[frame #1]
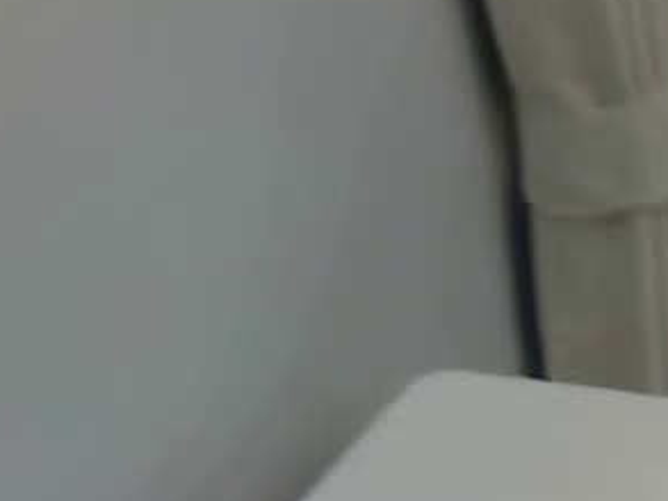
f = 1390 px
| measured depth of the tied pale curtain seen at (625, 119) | 117.7 centimeters |
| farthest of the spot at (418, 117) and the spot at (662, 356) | the spot at (662, 356) |
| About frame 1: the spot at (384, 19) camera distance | 105.0 centimeters |
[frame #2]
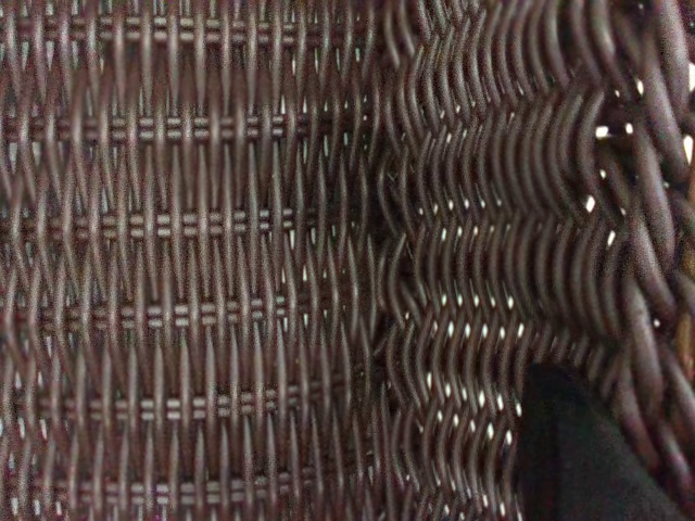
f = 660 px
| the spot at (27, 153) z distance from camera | 20.8 centimeters |
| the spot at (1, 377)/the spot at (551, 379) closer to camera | the spot at (551, 379) |
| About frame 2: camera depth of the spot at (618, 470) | 8.6 centimeters |
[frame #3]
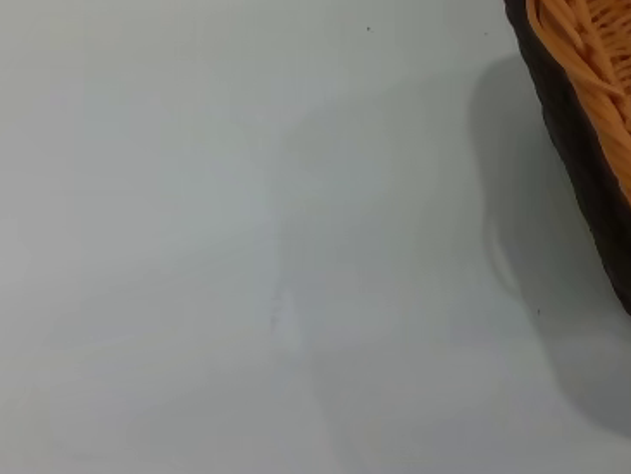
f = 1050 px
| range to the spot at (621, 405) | 43.5 centimeters |
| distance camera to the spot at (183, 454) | 44.1 centimeters |
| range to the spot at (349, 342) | 46.0 centimeters |
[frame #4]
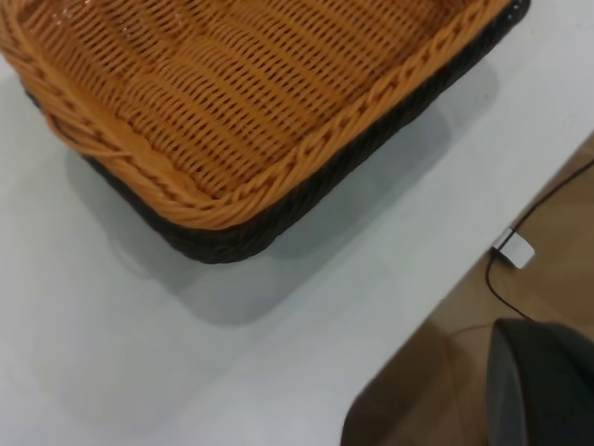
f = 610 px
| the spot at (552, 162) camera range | 49.2 centimeters |
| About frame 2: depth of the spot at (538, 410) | 10.9 centimeters |
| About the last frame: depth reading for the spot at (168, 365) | 40.8 centimeters |
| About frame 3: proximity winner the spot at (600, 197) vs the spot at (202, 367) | the spot at (600, 197) |
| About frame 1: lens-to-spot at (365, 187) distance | 105.3 centimeters |
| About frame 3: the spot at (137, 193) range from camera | 50.7 centimeters |
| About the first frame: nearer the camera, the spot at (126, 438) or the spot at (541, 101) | the spot at (126, 438) |
